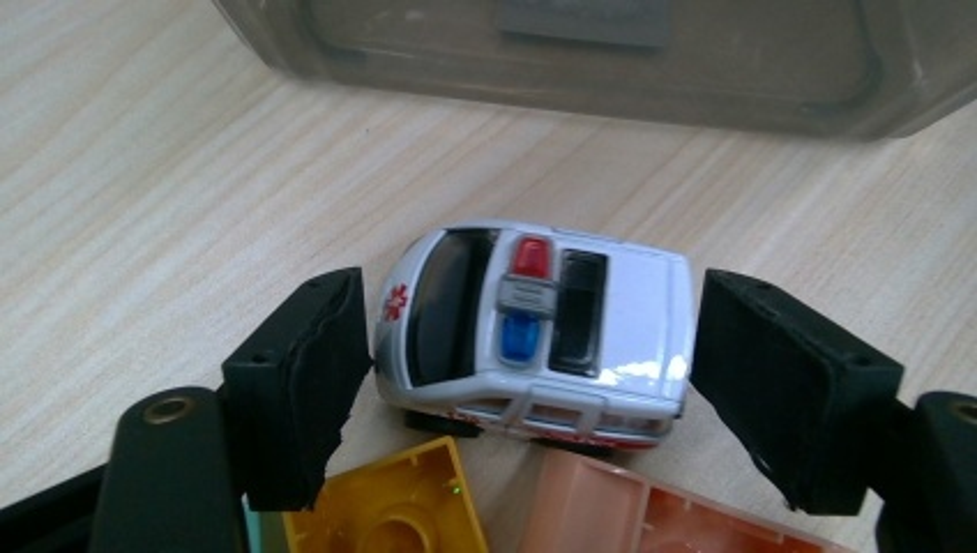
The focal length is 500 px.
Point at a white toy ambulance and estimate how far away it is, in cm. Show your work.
Position in the image: (542, 330)
Opposite edges: (380, 302), (690, 359)
Size in pixels = √((690 - 380)² + (359 - 302)²) = 315 px
True size ≈ 5.2 cm
Distance = focal length × true size / size in pixels = 500 × 5.2 / 315 = 8.3 cm
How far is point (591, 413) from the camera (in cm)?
8.7
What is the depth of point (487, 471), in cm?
10.9
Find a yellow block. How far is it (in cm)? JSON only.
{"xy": [392, 512], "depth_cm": 8.7}
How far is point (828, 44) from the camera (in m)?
0.15
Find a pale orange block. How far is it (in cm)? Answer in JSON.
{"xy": [623, 512], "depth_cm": 8.9}
